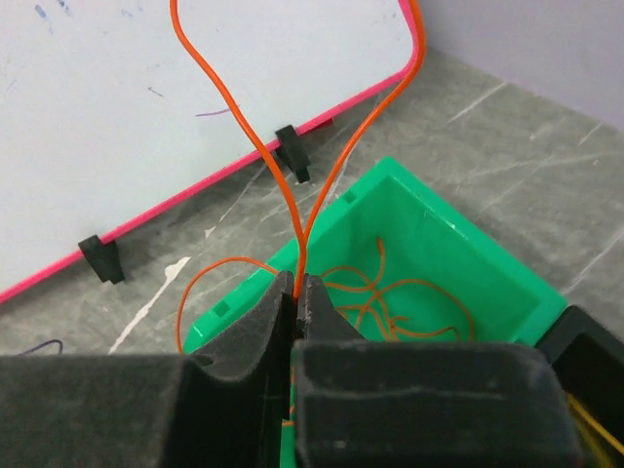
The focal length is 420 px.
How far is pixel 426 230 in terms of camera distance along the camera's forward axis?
24.2cm

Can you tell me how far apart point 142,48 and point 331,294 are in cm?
20.1

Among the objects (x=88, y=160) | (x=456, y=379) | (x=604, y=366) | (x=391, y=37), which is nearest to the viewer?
(x=456, y=379)

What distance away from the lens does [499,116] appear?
0.342 metres

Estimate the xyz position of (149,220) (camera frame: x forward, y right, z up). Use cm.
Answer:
(32.5, -12.4, 1.0)

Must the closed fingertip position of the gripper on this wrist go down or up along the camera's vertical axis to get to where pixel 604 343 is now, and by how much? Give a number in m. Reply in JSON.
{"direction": "down", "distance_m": 0.033}

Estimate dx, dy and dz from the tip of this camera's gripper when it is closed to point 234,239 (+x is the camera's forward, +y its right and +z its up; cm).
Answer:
(16.5, -5.3, 1.4)

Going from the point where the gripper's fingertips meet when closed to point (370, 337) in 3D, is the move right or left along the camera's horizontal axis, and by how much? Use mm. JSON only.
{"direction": "right", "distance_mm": 42}

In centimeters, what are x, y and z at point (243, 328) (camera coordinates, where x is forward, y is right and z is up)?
(9.4, -1.5, -2.1)

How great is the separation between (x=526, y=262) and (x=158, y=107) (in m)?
0.271

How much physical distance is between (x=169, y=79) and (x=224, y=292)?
147 millimetres

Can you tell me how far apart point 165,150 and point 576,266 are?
0.292 metres

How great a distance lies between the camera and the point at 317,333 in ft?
0.296

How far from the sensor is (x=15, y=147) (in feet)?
0.875

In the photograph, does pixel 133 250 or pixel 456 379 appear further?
pixel 133 250

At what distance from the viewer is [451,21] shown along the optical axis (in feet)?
1.138

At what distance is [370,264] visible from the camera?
292mm

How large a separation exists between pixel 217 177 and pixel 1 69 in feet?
0.469

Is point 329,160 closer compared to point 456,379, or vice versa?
point 456,379

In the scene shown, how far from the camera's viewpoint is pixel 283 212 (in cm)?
32.0

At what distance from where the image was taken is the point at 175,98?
280 millimetres

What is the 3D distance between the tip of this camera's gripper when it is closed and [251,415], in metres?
0.098

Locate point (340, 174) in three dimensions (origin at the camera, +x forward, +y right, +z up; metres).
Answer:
(0.330, 0.023, 0.047)

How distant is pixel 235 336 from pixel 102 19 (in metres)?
0.258

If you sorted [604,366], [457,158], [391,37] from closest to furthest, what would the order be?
[604,366], [391,37], [457,158]

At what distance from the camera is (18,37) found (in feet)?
0.833
